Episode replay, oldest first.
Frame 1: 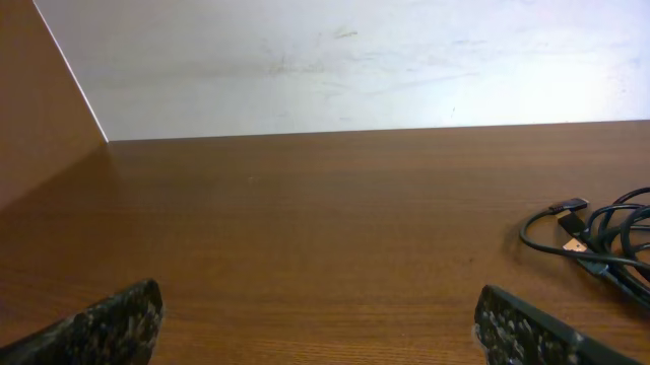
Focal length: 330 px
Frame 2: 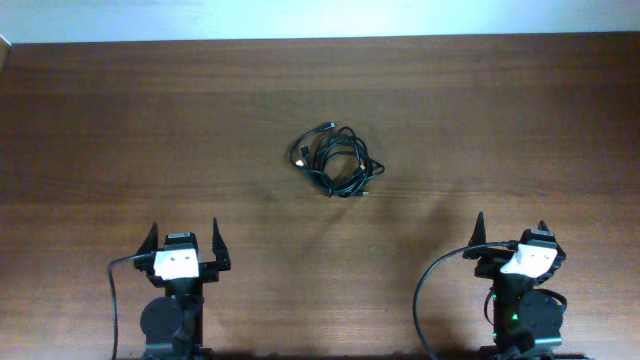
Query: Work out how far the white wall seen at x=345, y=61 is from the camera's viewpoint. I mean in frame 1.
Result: 22.3 inches
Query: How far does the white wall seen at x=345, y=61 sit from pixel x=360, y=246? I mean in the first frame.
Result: 13.7 inches
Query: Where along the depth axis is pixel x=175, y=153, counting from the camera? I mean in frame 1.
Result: 24.5 inches
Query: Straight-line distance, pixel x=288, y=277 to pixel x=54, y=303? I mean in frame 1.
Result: 9.4 inches
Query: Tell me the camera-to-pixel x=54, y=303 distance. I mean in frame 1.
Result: 13.0 inches
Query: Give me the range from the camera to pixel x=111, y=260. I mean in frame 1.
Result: 15.0 inches
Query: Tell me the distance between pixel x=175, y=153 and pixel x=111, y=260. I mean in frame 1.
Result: 11.2 inches
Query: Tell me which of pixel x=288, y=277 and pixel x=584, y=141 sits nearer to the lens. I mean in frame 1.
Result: pixel x=288, y=277
